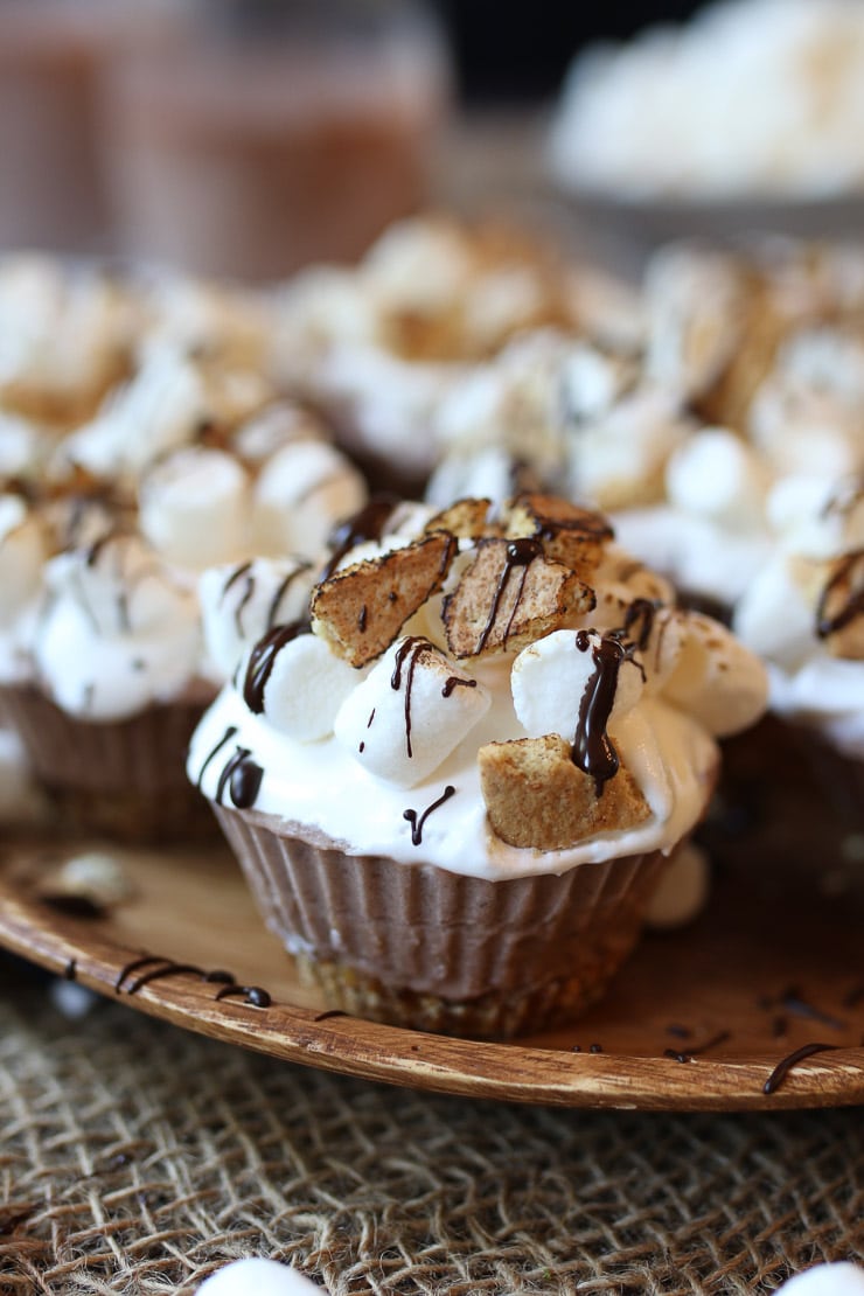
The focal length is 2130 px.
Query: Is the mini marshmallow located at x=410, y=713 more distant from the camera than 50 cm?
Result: no
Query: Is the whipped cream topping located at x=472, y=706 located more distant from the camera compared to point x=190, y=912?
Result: no
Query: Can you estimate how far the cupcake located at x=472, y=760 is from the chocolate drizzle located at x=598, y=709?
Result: ~1.8 cm
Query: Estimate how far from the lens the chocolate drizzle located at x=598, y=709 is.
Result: ~26.7 cm
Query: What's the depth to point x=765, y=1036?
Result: ~29.1 cm
